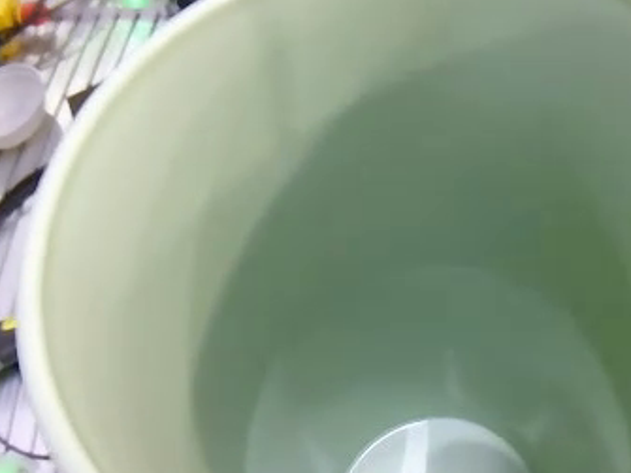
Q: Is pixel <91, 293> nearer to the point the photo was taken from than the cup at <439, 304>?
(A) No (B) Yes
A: B
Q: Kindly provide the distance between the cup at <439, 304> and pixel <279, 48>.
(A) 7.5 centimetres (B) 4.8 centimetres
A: A
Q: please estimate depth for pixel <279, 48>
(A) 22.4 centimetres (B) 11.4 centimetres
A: B
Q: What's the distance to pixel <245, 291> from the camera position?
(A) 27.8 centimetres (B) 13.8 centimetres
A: B
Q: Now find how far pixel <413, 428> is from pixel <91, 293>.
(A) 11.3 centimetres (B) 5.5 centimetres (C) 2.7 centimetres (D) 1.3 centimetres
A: A
